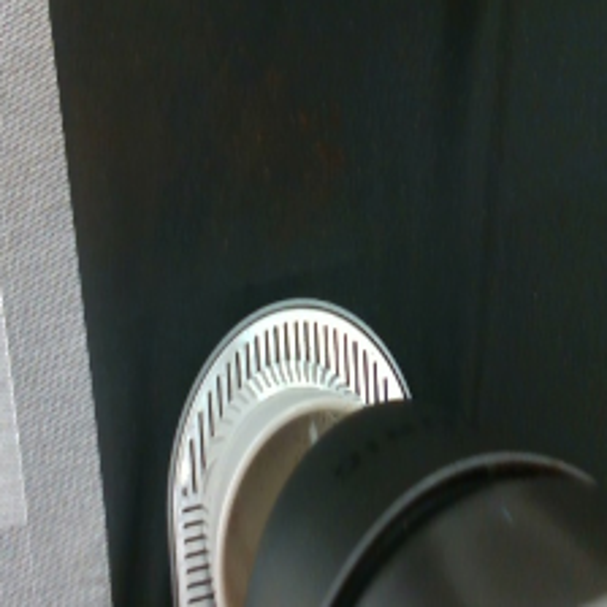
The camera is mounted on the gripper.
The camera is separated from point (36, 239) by 0.38 m.
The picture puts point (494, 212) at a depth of 0.43 m.
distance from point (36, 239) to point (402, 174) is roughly 0.22 m
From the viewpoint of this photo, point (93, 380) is 0.39 m away.
